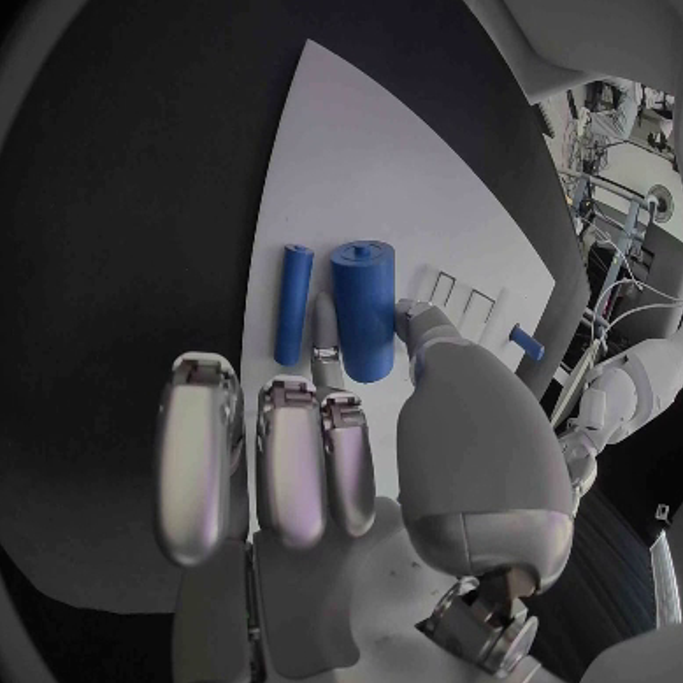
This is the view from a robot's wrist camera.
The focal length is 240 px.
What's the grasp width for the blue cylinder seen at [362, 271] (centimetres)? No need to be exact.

Looks like 3 centimetres.

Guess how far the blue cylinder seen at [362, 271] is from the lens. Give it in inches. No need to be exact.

4 inches.

